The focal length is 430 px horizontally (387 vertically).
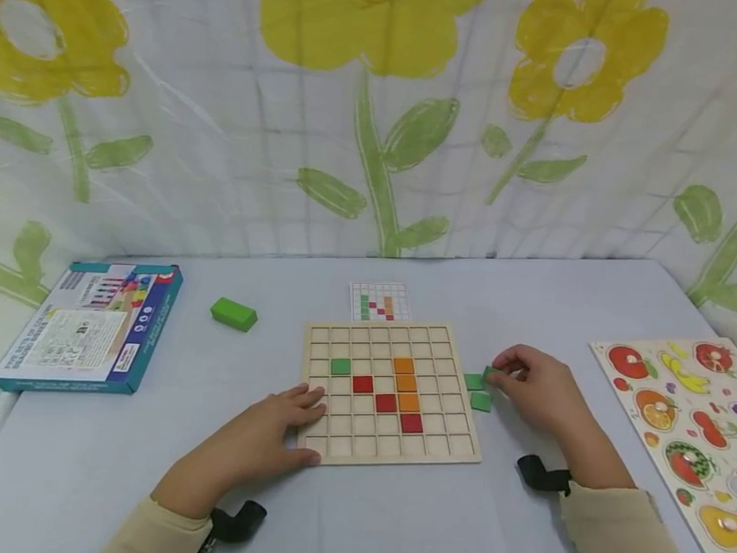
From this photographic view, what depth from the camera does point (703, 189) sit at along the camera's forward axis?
662mm

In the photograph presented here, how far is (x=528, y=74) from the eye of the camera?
0.523 metres

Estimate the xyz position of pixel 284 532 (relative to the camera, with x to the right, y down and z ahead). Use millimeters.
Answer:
(-89, 297, 456)

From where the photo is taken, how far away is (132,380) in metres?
0.548

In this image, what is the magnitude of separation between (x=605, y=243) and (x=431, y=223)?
334mm

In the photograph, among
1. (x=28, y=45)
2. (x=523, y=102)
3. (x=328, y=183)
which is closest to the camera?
(x=28, y=45)

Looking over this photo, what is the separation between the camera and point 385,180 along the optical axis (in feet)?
2.093

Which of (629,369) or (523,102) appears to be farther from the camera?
(629,369)

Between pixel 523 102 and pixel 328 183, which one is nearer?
pixel 523 102

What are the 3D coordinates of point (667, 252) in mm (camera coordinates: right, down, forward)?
(523, -47, 769)

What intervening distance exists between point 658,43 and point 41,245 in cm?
83.2

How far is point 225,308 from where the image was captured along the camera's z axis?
62.3 cm

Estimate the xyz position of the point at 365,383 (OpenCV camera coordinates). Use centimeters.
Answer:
(-0.5, 16.0, 58.4)

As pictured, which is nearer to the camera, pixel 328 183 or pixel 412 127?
pixel 412 127

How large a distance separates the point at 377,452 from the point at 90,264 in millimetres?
528

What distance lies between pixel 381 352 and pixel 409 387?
0.224ft

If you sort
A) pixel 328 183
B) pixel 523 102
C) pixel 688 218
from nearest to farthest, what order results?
pixel 523 102, pixel 328 183, pixel 688 218

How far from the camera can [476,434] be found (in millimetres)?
547

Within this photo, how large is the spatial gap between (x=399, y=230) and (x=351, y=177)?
0.445 feet

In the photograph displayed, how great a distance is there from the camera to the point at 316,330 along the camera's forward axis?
0.645m

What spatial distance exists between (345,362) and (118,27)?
1.664ft

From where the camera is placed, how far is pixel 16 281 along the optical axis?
0.556m

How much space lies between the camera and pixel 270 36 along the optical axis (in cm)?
46.3
